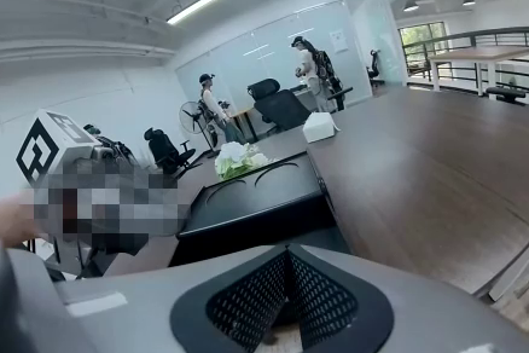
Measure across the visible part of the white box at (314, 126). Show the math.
Physical size: about 10.4 cm
Endpoints: (302, 130), (333, 121)
Size in pixels = sqrt((333 - 302)^2 + (130 - 121)^2) = 32 px
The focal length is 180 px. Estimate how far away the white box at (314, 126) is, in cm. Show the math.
Depth = focal length * physical size / size in pixels = 180 * 10.4 / 32 = 58.5 cm
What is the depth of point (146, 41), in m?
2.824
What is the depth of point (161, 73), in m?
3.535
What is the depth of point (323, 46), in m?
3.514
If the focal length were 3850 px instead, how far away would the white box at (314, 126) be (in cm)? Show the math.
Depth = focal length * physical size / size in pixels = 3850 * 10.4 / 32 = 1251.2 cm
